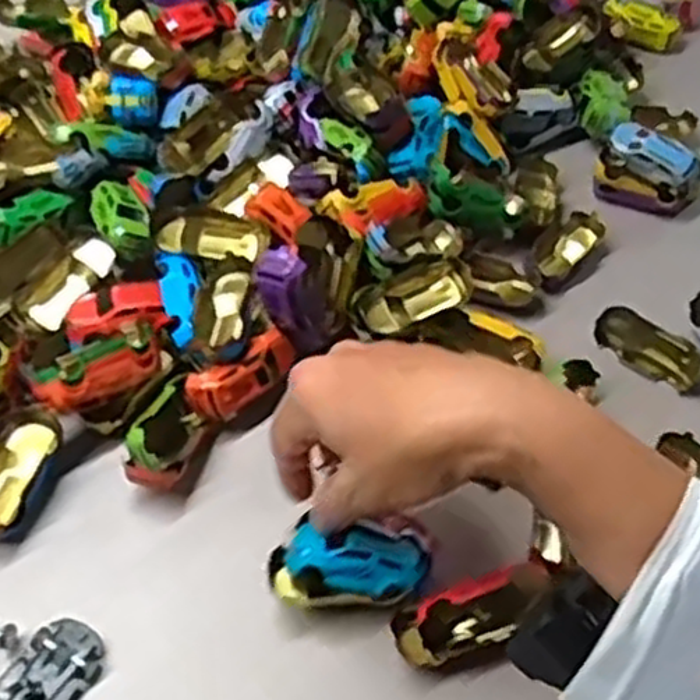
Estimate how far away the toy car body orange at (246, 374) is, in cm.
49.6
